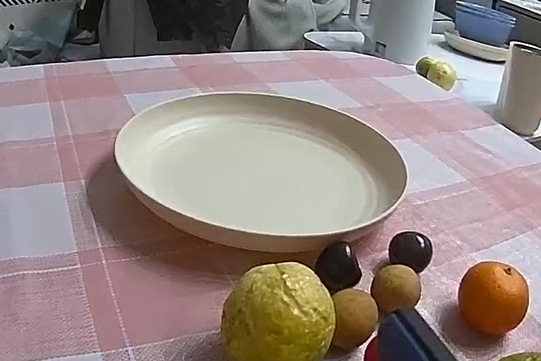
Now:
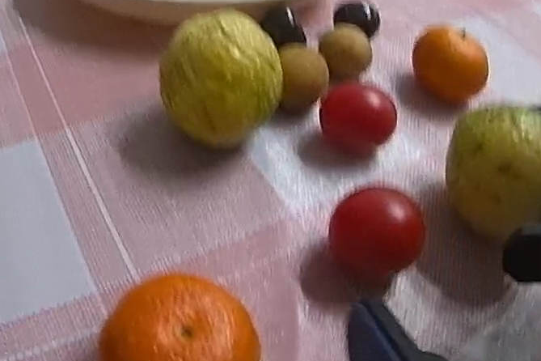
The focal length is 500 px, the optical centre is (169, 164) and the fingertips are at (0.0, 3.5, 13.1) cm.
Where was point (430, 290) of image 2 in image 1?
out of view
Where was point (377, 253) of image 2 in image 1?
out of view
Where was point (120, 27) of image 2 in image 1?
[186, 243]
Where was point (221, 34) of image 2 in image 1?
[282, 289]
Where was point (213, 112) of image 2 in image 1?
out of view
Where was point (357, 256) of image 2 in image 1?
out of view
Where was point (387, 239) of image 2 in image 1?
out of view
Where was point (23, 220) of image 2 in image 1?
out of view
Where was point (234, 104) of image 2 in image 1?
[287, 356]
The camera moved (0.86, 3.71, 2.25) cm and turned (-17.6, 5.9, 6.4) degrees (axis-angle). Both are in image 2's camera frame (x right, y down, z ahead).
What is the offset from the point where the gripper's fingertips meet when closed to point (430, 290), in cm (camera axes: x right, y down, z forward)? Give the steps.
In image 1: out of view, so can't triangulate
Depth ≈ 17.6 cm
Right of the camera ≈ 10.5 cm
Down from the camera ≈ 5.1 cm
Offset = (right, down, depth) - fingertips = (10.5, 5.1, 17.6) - (0.0, 3.5, 13.1) = (10.5, 1.6, 4.5) cm
If I closed now, would that point be between the fingertips? no
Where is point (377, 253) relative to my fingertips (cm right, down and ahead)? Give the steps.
In image 1: out of view, so can't triangulate
Depth ≈ 16.5 cm
Right of the camera ≈ 7.4 cm
Down from the camera ≈ 3.2 cm
Offset = (right, down, depth) - fingertips = (7.4, 3.2, 16.5) - (0.0, 3.5, 13.1) = (7.4, -0.3, 3.4) cm
If I closed now, would that point be between the fingertips? no
